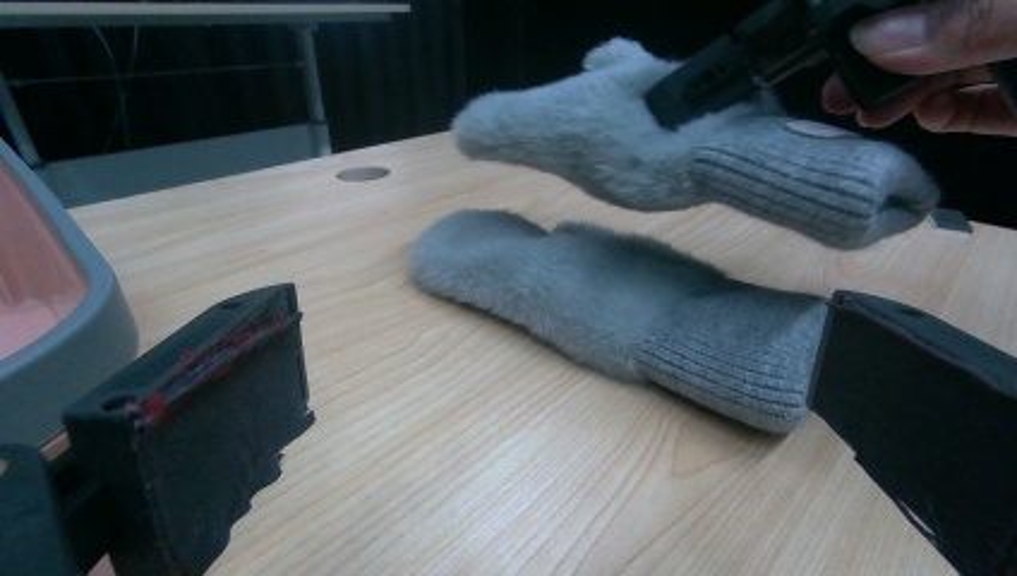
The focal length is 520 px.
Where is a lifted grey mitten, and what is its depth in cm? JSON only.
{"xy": [706, 150], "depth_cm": 20.3}
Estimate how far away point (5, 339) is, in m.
0.245
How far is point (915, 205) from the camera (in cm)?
18.7
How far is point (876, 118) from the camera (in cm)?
20.4
